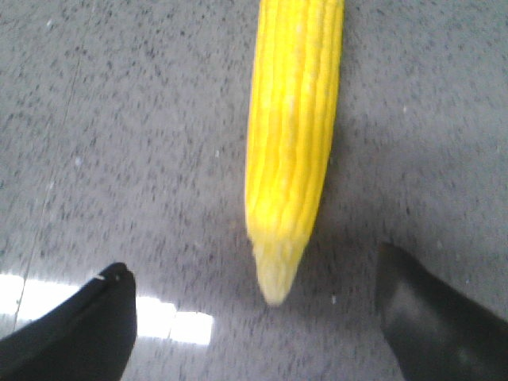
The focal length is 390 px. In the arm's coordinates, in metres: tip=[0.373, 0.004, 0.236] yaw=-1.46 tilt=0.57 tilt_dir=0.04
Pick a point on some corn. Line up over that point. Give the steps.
Corn: at (295, 75)
Going straight down, the gripper lands at: (252, 277)
Gap right in the image: about 0.025 m
Gap up in the image: about 0.104 m
Image right, in the arm's axes = (cos(yaw), sin(yaw)) = (cos(-1.46), sin(-1.46)) = (0.111, -0.994)
Image up, in the arm's axes = (-sin(yaw), cos(yaw)) = (0.994, 0.111)
Move = gap right * image right + gap up * image up = 0.025 * (0.111, -0.994) + 0.104 * (0.994, 0.111) = (0.106, -0.013) m
Goal = tip + move = (0.373, 0.004) + (0.106, -0.013) = (0.479, -0.009) m
Length of the move = sqrt(0.106^2 + (-0.013)^2) = 0.107 m
Lined up before moving (within 0.02 m)? 0.107 >= 0.02, so no
